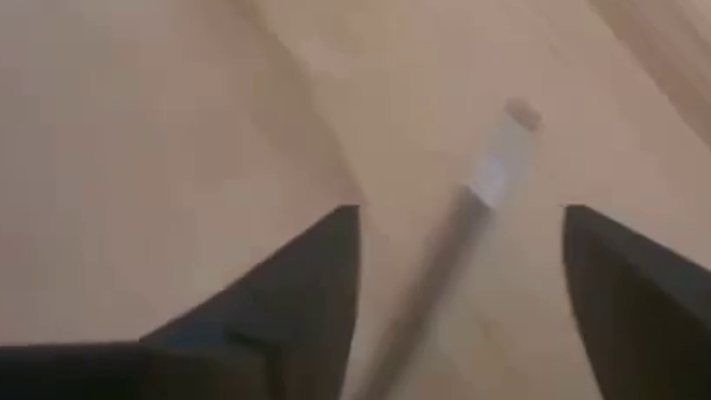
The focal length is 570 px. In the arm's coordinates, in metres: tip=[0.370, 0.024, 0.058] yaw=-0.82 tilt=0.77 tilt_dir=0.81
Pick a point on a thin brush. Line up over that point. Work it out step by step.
Thin brush: pixel (463, 221)
Spot straight below the gripper: (459, 287)
Error right in the picture ≈ 0.002 m
Error up in the picture ≈ 0.021 m
Picture right, in the arm's axes = (cos(yaw), sin(yaw)) = (cos(-0.82), sin(-0.82)) = (0.682, -0.731)
Picture up, in the arm's axes = (-sin(yaw), cos(yaw)) = (0.731, 0.682)
Move = error right * picture right + error up * picture up = 0.002 * (0.682, -0.731) + 0.021 * (0.731, 0.682) = (0.017, 0.013) m
Goal = tip + move = (0.370, 0.024) + (0.017, 0.013) = (0.387, 0.037) m
Distance to move = sqrt(0.017^2 + 0.013^2) = 0.021 m
Lined up before moving (within 0.02 m)? 0.021 >= 0.02, so no
